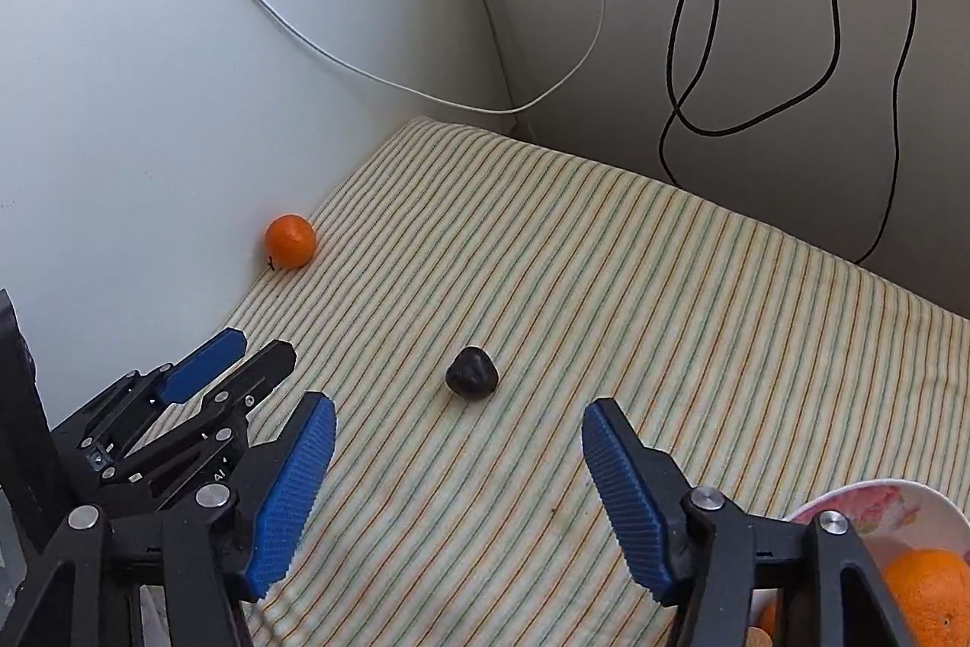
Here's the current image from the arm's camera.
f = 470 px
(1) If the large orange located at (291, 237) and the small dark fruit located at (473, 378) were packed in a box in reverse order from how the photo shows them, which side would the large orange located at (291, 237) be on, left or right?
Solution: Right
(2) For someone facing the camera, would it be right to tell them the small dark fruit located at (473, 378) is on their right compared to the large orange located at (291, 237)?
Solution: No
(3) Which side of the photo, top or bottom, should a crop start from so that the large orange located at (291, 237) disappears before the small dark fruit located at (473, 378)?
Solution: Top
